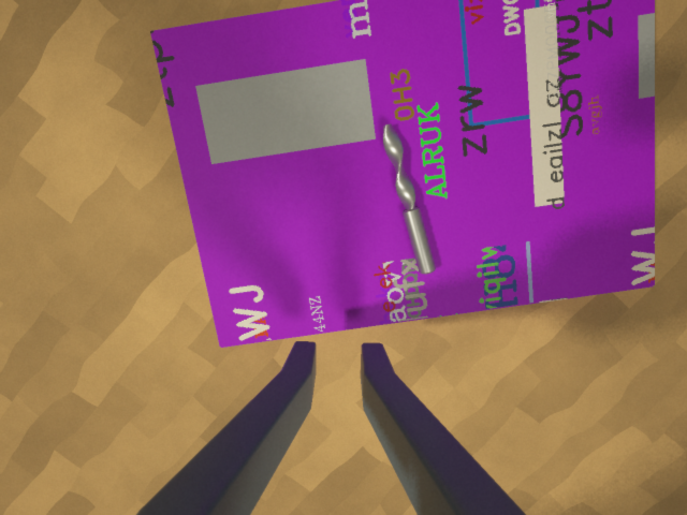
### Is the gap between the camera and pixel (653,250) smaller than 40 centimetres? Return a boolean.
true

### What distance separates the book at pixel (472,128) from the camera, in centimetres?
17.7 centimetres

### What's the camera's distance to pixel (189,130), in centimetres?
17.7 centimetres

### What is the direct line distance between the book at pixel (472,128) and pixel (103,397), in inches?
9.4 inches

